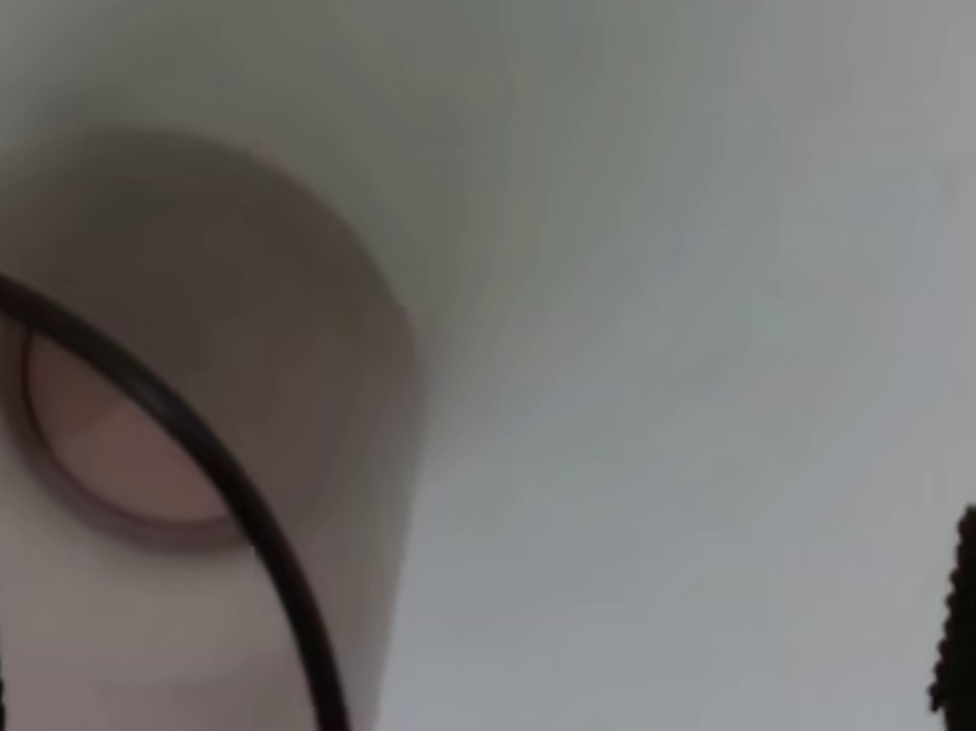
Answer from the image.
Q1. From where this photo was taken, how far away is the mauve cup near [161, 530]? I need it in centimeters.
A1. 19.7

Q2. gripper to the mauve cup near [161, 530]: go left or go right?
A2. left

